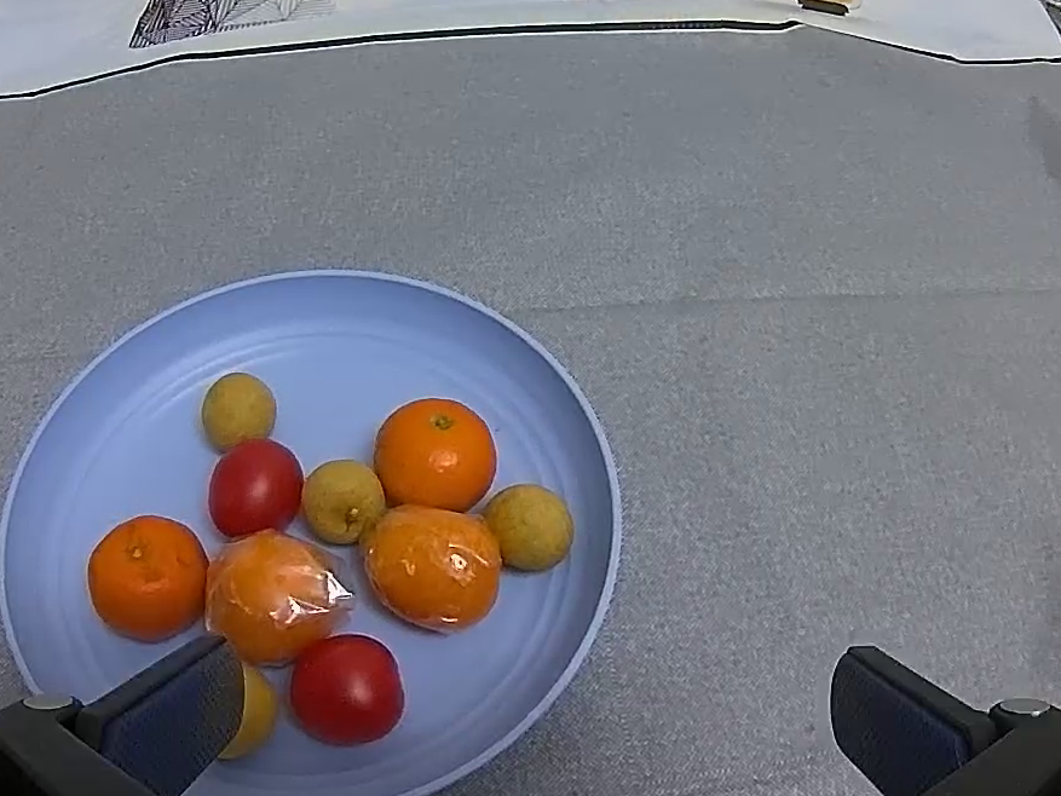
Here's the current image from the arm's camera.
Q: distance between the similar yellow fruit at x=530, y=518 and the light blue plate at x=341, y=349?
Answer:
It comes to 10.4cm.
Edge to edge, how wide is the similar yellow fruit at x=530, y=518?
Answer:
My estimate is 2.3cm.
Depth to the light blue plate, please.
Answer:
32.2cm.
